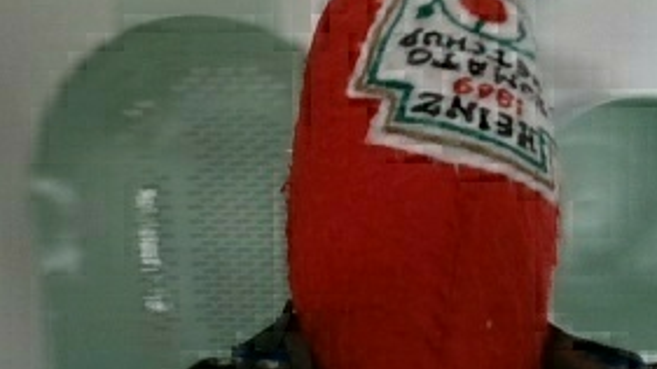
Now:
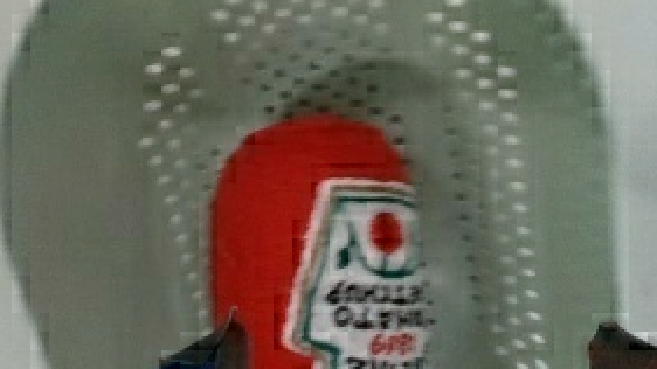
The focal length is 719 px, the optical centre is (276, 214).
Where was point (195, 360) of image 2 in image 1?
on the gripper
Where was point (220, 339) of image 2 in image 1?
on the gripper
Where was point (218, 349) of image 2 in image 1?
on the gripper
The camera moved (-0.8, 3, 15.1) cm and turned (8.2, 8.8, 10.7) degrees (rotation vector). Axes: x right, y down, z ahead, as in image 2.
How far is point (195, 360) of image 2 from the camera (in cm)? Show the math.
In image 1: it moves with the camera, so can't triangulate
Estimated depth ~ 13.3 cm
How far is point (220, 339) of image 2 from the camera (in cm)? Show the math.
In image 1: it moves with the camera, so can't triangulate
Estimated depth ~ 14.3 cm
